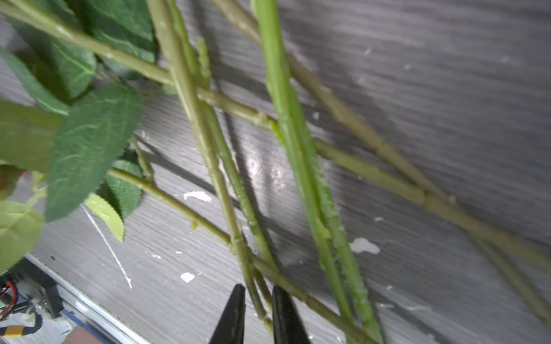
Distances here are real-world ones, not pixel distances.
Straight-line distance, pixel (441, 214) to pixel (349, 166): 31 mm.
In this image, the depth of pixel (111, 11) is roughly 73 mm.
Compared with pixel (441, 214), pixel (59, 111) is farther from the lens by 21 mm.
The depth of pixel (338, 197) is 76 mm.
The camera depth at pixel (153, 248) is 126 mm.
